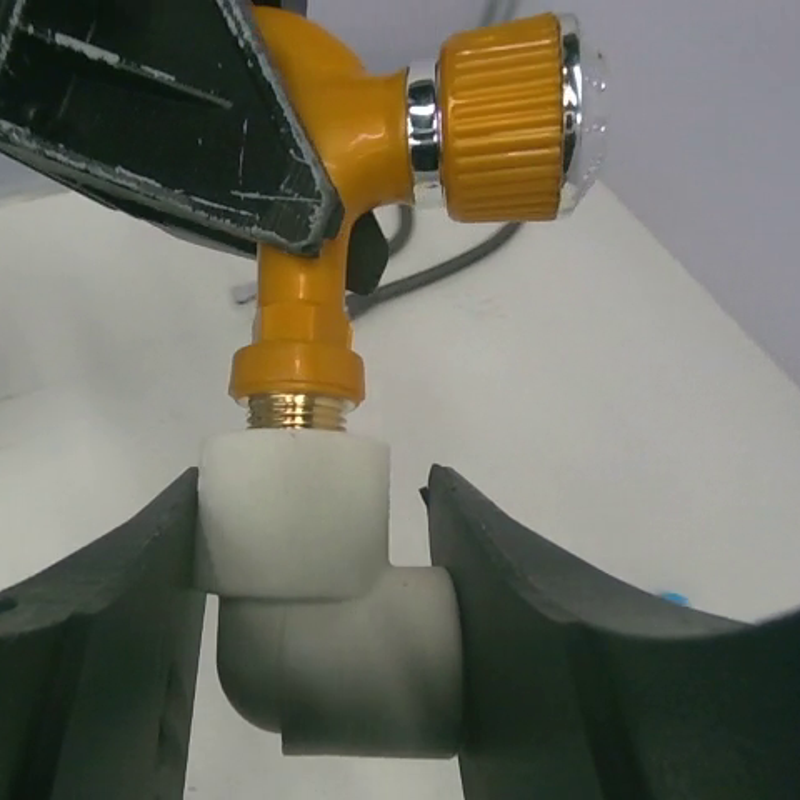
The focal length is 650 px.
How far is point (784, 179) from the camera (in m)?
0.540
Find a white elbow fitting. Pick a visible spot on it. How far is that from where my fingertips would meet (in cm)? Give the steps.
Where the fingertips would meet: pixel (324, 485), depth: about 14.9 cm
White elbow fitting: pixel (337, 640), depth: about 10.7 cm
Forward = object depth - fingertip depth = 10.7 - 14.9 = -4.2 cm
Right of the fingertips: about 0.3 cm
Down from the fingertips: about 2.1 cm
Straight-line distance = sqrt(forward^2 + right^2 + down^2) = sqrt((-4.2)^2 + 0.3^2 + 2.1^2) = 4.7 cm
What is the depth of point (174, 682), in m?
0.109
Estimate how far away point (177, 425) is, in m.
0.489
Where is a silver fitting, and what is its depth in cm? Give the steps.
Position in the image: (422, 79)
Edges: (425, 60), (425, 205)
Apparent size = 205 - 60 = 145 px
Real size: about 2.6 cm
Depth = focal length * real size / apparent size = 650 * 2.6 / 145 = 11.7 cm
